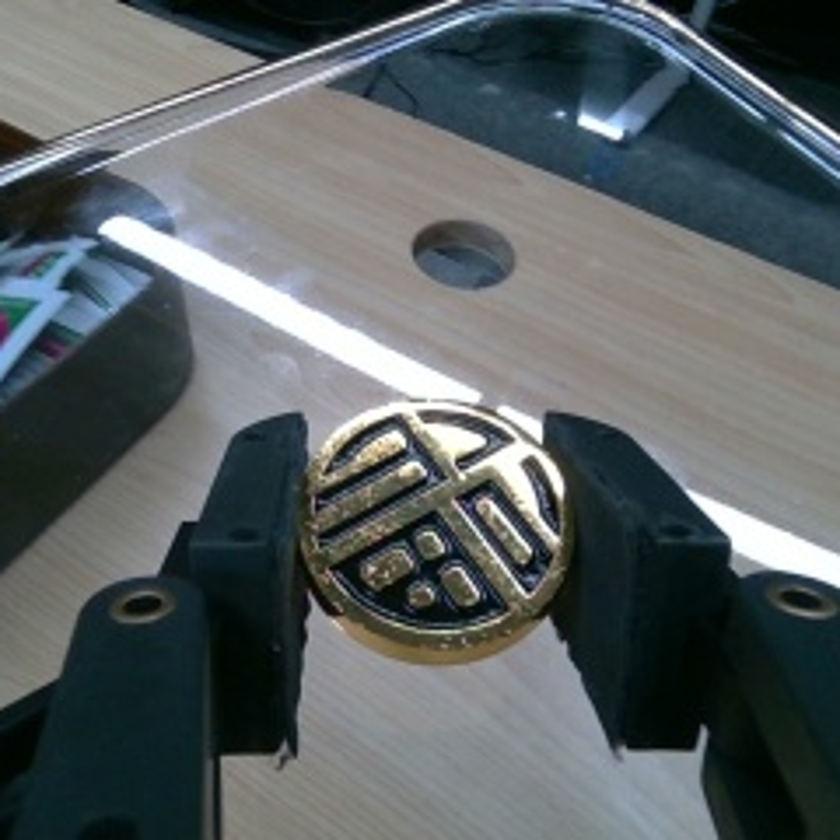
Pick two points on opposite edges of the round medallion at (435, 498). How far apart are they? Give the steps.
True size ~ 2.9 cm
Edge pixels: (435, 404), (435, 663)
Apparent size = 663 - 404 = 259 px
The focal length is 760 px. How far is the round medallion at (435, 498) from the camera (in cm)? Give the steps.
Depth = focal length * true size / apparent size = 760 * 2.9 / 259 = 8.5 cm
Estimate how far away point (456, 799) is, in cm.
22.0
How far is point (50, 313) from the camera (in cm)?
25.4
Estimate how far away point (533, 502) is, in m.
0.083
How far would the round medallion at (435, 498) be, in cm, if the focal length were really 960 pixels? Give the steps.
Depth = focal length * true size / apparent size = 960 * 2.9 / 259 = 10.7 cm
